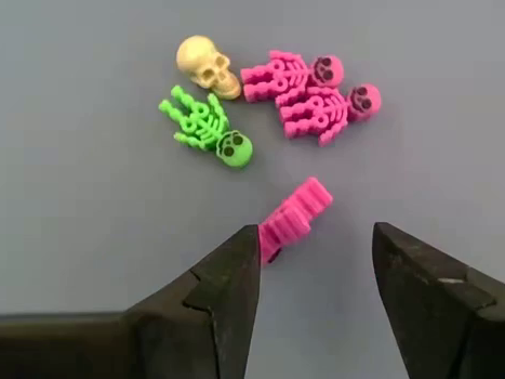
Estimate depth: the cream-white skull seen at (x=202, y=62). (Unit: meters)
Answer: 0.12
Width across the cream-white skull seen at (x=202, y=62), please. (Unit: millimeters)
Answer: 13
